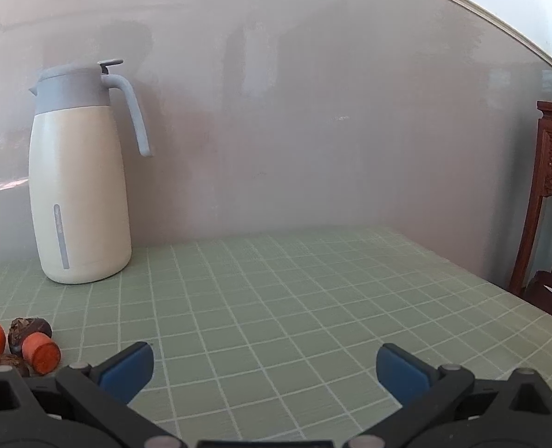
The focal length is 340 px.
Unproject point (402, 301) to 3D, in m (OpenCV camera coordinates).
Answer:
(0.141, 0.083, 0.358)

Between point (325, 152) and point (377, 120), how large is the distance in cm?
12.5

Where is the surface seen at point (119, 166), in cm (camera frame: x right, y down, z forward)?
(-19.0, -7.5, 38.9)

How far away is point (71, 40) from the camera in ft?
1.286

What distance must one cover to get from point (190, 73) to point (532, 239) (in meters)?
0.816

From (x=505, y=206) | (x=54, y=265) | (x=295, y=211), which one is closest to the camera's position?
(x=54, y=265)

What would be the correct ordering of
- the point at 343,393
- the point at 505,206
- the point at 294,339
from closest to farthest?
the point at 343,393, the point at 294,339, the point at 505,206

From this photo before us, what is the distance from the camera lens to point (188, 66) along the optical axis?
0.467 metres

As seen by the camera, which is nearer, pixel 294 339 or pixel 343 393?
pixel 343 393

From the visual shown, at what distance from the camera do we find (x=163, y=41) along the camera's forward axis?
443 mm

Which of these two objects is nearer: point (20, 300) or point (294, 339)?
point (294, 339)

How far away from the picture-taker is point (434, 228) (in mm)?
718

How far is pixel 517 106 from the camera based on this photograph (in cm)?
75.3

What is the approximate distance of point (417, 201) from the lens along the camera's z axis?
2.230ft

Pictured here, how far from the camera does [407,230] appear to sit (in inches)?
27.09

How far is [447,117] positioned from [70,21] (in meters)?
0.726

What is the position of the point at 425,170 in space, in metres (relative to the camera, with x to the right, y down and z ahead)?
(0.311, -0.118, 0.669)

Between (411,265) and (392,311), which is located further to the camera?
(411,265)

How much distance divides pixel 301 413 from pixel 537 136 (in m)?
0.810

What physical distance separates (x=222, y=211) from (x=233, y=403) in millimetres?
362

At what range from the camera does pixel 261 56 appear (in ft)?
1.645

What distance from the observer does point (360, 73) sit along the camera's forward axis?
1.859ft

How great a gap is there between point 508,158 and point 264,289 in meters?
0.798
